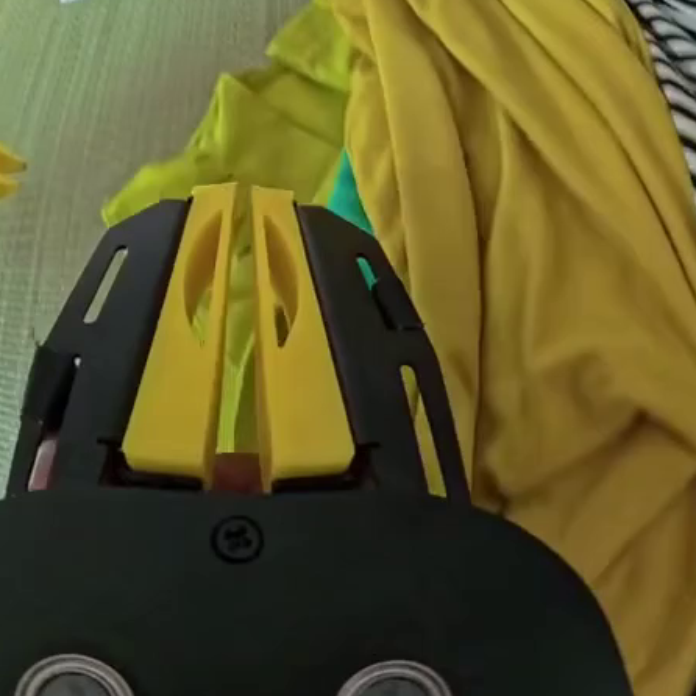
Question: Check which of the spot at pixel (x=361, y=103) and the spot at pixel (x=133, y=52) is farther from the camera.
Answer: I think the spot at pixel (x=133, y=52).

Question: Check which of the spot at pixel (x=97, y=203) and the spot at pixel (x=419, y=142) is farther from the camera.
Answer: I think the spot at pixel (x=97, y=203).

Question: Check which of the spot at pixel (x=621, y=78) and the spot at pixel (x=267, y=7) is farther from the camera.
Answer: I think the spot at pixel (x=267, y=7).

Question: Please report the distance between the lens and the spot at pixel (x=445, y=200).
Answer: About 19.3 cm.

